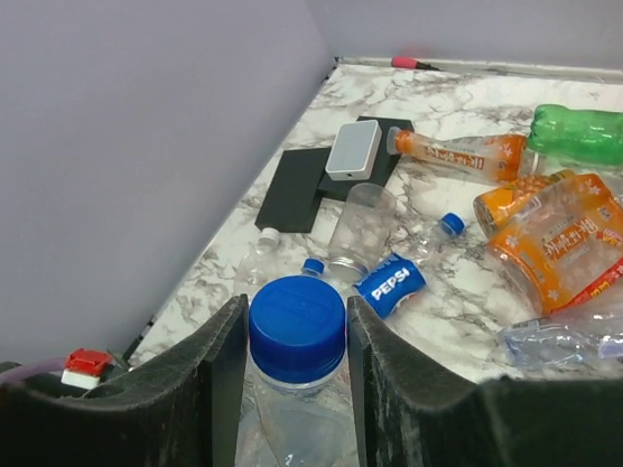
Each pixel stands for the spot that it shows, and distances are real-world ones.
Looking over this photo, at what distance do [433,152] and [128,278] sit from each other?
0.54 m

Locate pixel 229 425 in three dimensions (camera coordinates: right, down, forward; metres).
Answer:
(-0.020, 0.046, 0.103)

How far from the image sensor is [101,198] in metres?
0.69

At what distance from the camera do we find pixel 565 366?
0.46 metres

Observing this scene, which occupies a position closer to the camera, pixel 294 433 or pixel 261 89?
pixel 294 433

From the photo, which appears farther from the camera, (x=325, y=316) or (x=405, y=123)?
(x=405, y=123)

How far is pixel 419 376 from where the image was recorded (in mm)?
79

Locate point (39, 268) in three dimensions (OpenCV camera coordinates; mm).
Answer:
(-401, 51, 647)

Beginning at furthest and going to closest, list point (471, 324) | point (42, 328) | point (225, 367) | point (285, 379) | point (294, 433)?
point (42, 328) > point (471, 324) > point (294, 433) > point (285, 379) > point (225, 367)

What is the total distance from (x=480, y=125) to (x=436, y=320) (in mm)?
321

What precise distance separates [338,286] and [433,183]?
0.21m

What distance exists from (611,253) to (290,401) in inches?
17.97

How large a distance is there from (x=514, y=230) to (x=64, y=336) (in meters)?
0.68

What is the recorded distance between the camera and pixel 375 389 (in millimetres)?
83

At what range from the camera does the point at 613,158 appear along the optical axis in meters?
0.53

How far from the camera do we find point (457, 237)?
58.9 cm

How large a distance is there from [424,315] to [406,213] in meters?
0.16

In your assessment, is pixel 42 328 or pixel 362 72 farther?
pixel 362 72

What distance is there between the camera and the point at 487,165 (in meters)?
0.58

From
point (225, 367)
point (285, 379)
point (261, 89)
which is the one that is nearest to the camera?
point (225, 367)

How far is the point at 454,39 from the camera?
2.459ft

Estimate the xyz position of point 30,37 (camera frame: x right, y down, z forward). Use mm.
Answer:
(-355, -248, 564)

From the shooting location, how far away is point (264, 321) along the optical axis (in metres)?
0.13
